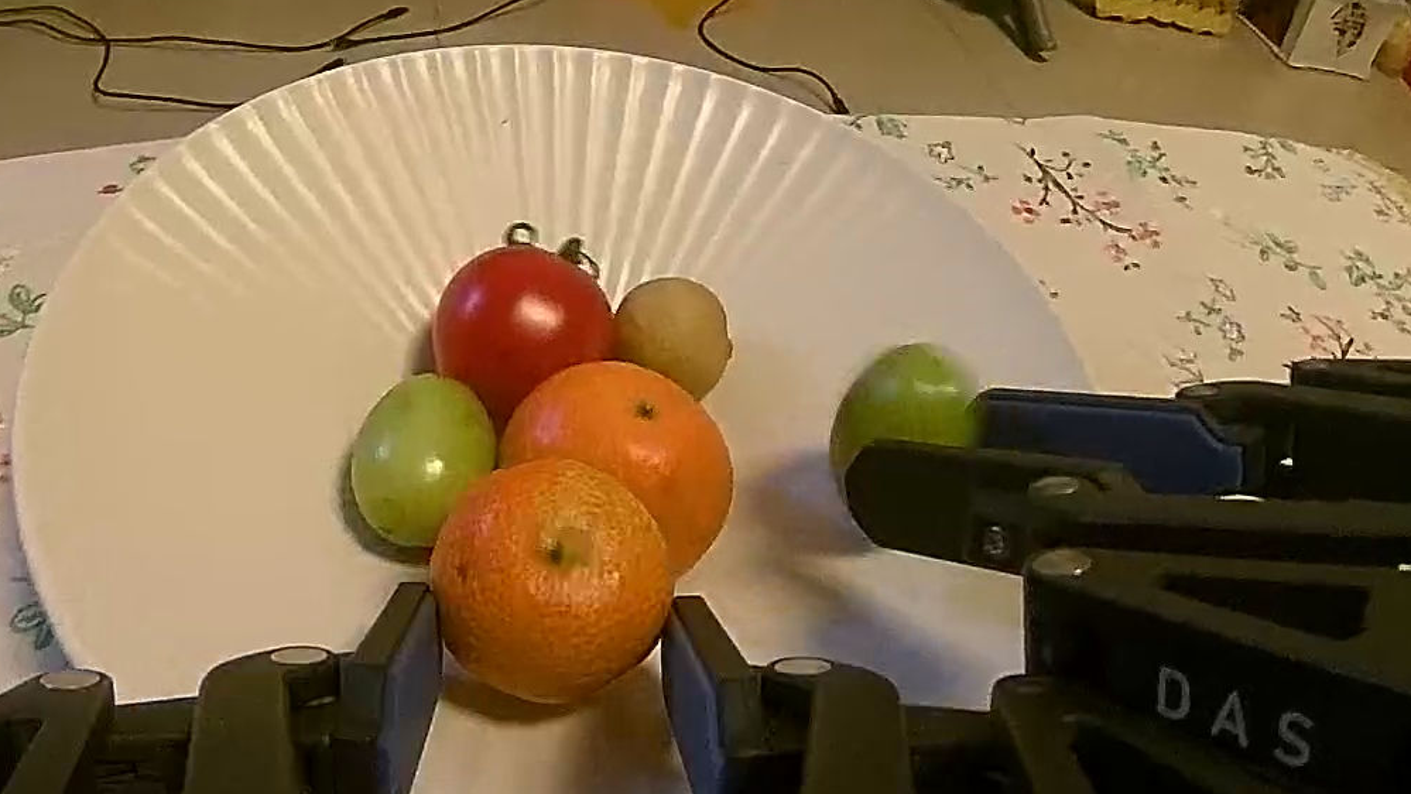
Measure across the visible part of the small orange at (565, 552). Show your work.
Physical size: about 3.4 cm
Opposite edges: (497, 689), (604, 475)
Apparent size = sqrt((604 - 497)^2 + (689 - 475)^2) = 239 px
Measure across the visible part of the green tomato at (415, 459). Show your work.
Physical size: about 3.0 cm
Opposite edges: (366, 521), (471, 392)
Apparent size = sqrt((471 - 366)^2 + (521 - 392)^2) = 166 px
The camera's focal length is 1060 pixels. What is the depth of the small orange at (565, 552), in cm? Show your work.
Distance = focal length * physical size / apparent size = 1060 * 3.4 / 239 = 15.1 cm
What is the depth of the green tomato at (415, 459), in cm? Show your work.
Distance = focal length * physical size / apparent size = 1060 * 3.0 / 166 = 19.2 cm
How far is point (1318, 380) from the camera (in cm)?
14.7
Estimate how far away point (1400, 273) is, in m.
0.304
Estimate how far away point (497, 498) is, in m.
0.150
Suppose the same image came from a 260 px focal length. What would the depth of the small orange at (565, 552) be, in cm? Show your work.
Distance = focal length * physical size / apparent size = 260 * 3.4 / 239 = 3.7 cm
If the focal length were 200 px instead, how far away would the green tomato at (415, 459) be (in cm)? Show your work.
Distance = focal length * physical size / apparent size = 200 * 3.0 / 166 = 3.6 cm
